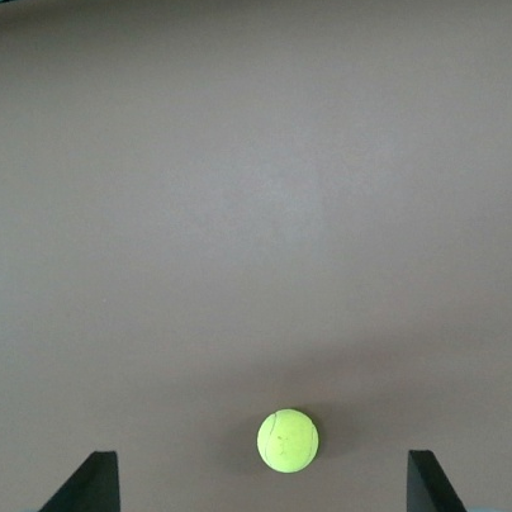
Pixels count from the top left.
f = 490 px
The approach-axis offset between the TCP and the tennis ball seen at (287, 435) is 33.3 cm.
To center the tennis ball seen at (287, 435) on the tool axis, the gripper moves 0.1 cm to the right and 13.3 cm down.
